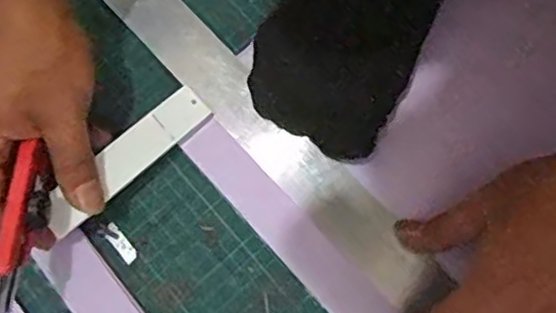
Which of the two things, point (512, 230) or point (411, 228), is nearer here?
point (512, 230)

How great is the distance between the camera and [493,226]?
340 mm

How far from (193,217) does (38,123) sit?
113mm

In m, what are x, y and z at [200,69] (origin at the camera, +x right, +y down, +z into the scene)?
(-0.051, -0.058, 0.415)

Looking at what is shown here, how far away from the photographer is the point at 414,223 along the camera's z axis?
387 mm

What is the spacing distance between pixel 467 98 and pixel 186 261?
199mm

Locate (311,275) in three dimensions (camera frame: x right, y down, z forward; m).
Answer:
(0.020, 0.072, 0.400)

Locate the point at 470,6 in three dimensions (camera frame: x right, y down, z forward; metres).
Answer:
(0.119, -0.093, 0.384)

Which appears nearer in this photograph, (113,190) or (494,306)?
(494,306)

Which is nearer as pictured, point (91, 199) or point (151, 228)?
point (91, 199)

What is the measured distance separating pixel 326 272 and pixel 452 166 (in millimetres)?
100

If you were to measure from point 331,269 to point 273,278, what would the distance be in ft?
0.12

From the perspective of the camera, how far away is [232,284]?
399mm

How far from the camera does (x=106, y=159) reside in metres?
0.38

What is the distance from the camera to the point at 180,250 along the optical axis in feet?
1.31

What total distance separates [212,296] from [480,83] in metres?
0.21

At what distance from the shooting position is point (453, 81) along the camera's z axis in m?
0.39

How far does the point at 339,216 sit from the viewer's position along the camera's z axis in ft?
1.34

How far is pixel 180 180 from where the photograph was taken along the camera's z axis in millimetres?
407

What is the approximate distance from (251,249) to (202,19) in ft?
0.51

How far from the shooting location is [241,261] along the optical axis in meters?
0.40
